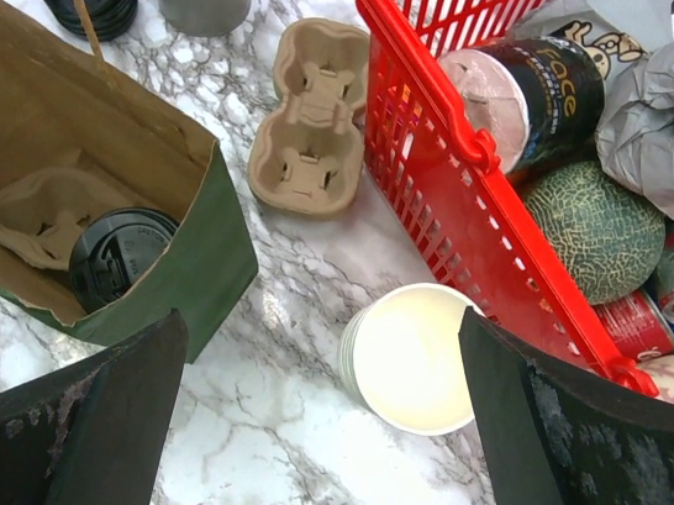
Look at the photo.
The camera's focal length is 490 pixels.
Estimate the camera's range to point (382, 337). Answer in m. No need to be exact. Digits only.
0.29
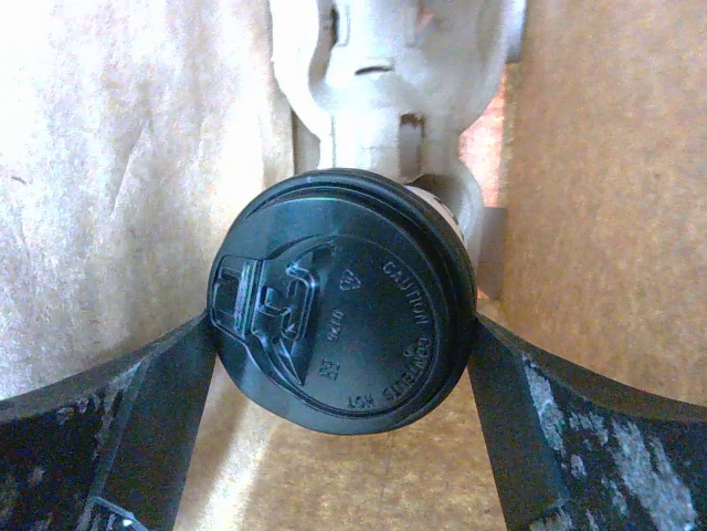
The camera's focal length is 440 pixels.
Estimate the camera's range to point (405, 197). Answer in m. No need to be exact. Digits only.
0.12
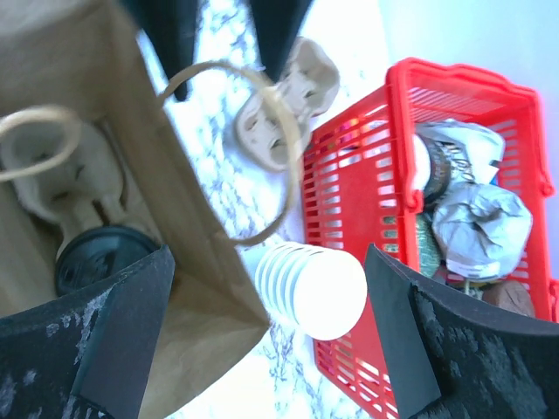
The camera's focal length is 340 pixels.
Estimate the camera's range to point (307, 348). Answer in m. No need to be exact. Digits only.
0.56
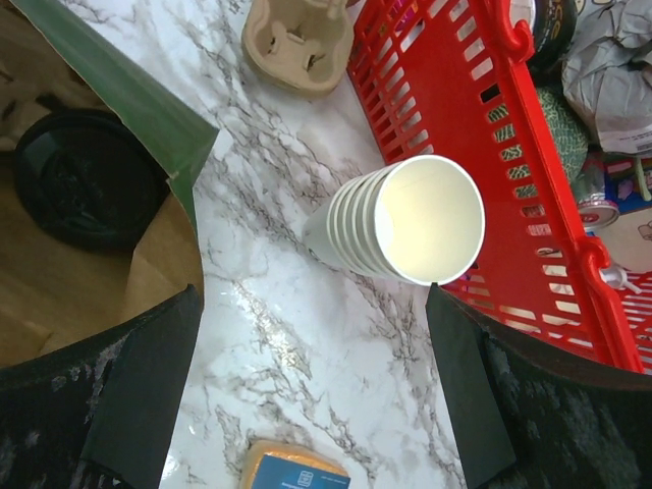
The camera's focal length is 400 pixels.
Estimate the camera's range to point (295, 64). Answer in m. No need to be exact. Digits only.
0.43
